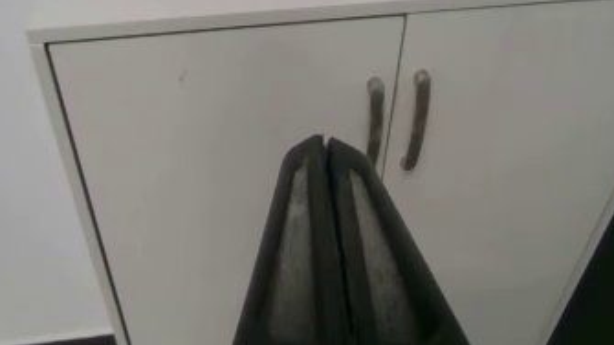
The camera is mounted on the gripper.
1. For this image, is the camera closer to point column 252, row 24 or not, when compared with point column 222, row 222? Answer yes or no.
Yes.
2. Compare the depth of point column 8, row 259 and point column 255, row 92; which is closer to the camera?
Point column 255, row 92 is closer to the camera.
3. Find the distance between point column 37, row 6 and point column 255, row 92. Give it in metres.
It's about 0.128 meters.
